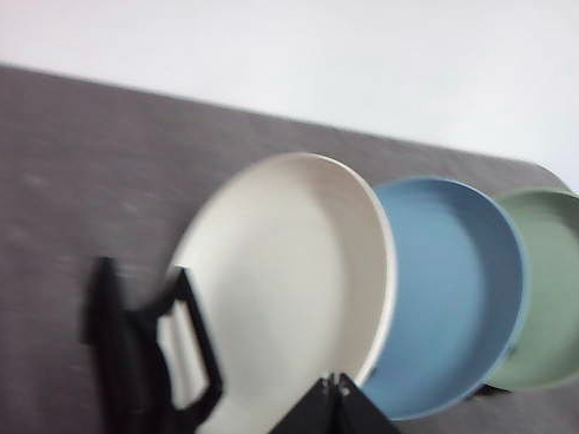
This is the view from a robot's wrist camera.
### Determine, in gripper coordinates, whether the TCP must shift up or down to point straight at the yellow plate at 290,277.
down

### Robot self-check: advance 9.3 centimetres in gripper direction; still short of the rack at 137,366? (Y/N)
Y

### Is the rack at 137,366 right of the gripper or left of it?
left

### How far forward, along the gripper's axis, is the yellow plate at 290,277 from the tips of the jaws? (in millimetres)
247 millimetres

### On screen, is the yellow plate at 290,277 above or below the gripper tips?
above

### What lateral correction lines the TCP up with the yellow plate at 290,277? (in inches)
left by 1.2 inches

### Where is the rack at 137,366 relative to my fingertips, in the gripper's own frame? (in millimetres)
left by 118 millimetres, then down by 87 millimetres, then forward by 169 millimetres

